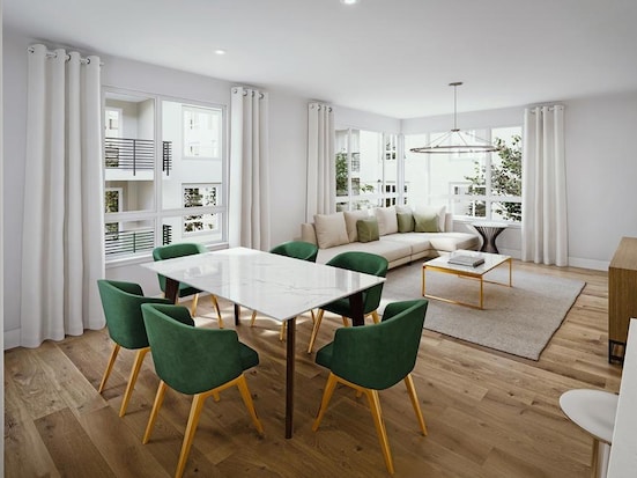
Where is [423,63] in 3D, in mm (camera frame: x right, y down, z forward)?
(1080, -1809, 4163)

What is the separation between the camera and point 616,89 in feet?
17.9

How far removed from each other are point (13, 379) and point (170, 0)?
288 cm

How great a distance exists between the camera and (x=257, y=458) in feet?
6.72

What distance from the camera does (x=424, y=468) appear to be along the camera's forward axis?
6.55ft

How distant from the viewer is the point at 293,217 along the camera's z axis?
5.96 meters

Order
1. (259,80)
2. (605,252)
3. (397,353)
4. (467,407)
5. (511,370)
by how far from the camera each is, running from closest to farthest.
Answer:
(397,353) < (467,407) < (511,370) < (259,80) < (605,252)

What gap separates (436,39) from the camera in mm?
3456

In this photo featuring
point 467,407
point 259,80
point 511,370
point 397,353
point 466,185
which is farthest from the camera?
point 466,185

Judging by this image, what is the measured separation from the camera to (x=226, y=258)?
11.3 ft

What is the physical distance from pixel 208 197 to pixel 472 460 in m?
4.11

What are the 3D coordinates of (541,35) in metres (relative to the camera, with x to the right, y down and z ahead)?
(1.86, -1.70, 3.39)

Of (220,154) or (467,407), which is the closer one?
(467,407)

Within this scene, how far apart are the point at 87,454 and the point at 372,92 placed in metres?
5.09

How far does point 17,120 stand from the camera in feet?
11.0

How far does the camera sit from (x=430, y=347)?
343 centimetres

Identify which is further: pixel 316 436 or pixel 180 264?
pixel 180 264

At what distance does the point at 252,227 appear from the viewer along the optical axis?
5.18 m

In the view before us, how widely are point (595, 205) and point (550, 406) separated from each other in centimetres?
485

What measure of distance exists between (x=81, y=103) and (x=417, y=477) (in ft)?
12.9

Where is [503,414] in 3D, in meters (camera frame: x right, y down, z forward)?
(1.12, 1.07, 2.46)

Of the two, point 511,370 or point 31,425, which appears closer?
point 31,425

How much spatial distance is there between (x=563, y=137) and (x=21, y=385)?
7.33 m
